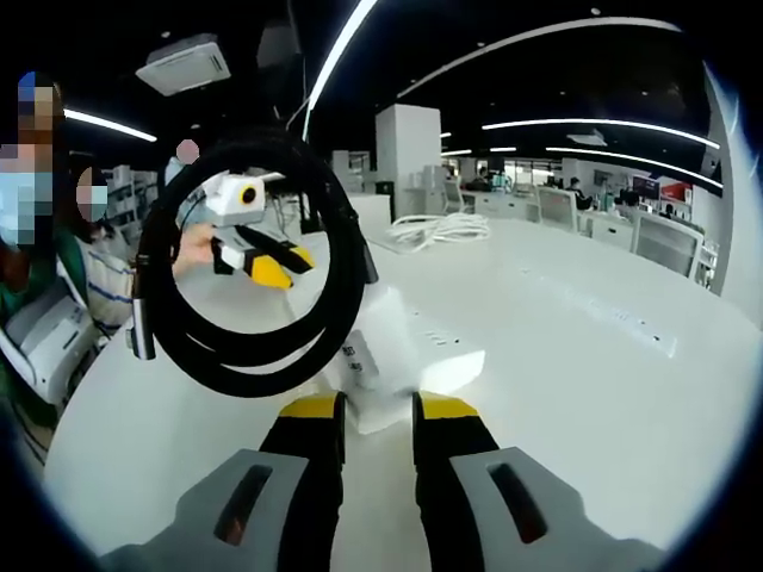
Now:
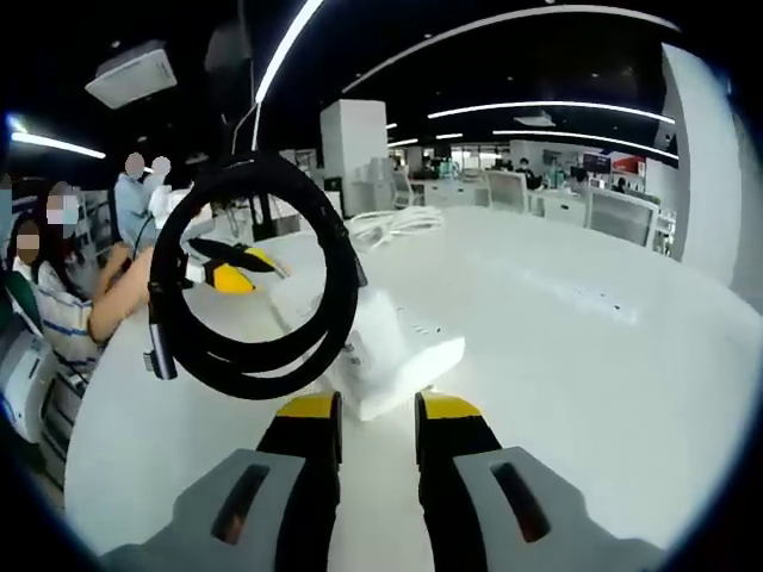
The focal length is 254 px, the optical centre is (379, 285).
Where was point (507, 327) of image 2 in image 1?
[538, 347]
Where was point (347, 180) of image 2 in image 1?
[399, 185]
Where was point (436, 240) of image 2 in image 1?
[479, 249]
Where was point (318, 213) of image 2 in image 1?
[323, 191]
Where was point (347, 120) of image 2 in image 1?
[402, 126]
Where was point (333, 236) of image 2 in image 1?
[338, 219]
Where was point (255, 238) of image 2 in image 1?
[301, 234]
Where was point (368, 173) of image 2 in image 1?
[421, 180]
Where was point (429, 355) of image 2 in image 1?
[444, 366]
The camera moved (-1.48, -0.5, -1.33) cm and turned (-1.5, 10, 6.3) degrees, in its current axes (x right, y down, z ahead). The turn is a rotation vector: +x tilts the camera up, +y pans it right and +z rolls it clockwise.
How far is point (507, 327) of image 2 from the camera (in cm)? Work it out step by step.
In image 1: (538, 347)
Lens distortion: too large to triangulate
Depth ≈ 22.3 cm
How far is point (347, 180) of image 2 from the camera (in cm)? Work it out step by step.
In image 1: (399, 185)
Lens distortion: too large to triangulate
Depth ≈ 432.9 cm
